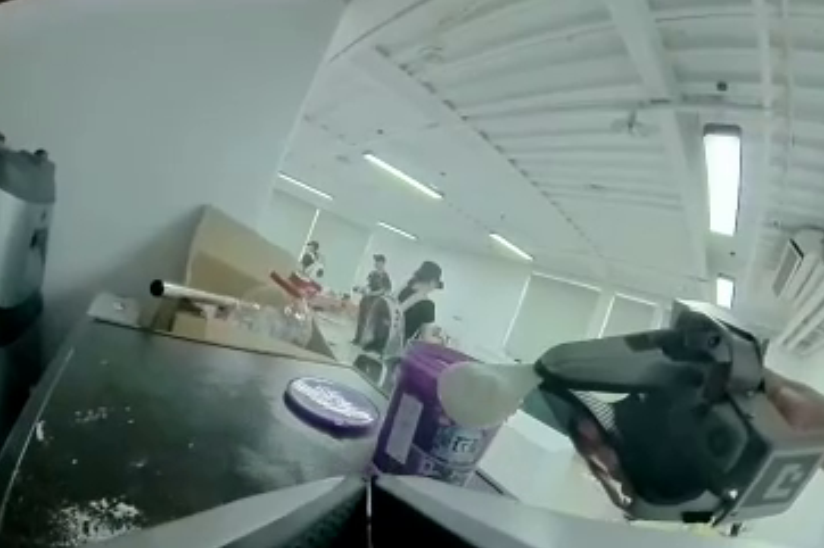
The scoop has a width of 0.04 m.
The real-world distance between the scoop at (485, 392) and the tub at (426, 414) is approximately 0.21 m.
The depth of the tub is 0.38 m.
